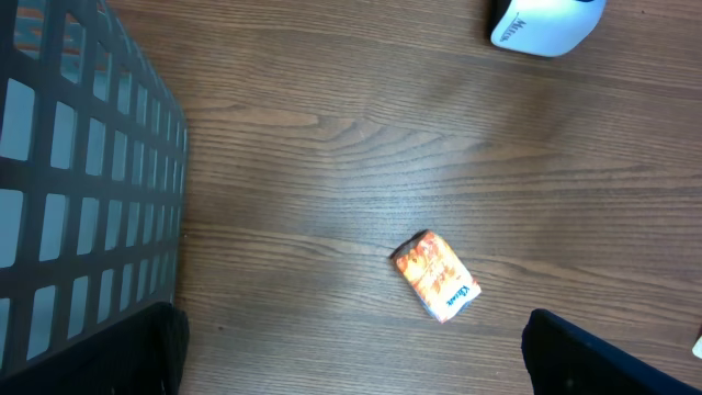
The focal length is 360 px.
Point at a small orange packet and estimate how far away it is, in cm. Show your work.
Location: (428, 262)
Opposite edges: (409, 240), (461, 308)
Span in pixels = sqrt((461 - 409)^2 + (308 - 240)^2) = 86 px
Real span: about 8.1 cm
Depth = focal length * real span / span in pixels = 360 * 8.1 / 86 = 33.9 cm
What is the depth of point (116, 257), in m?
0.19
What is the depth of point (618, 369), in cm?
6.4
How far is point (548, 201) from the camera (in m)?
0.38
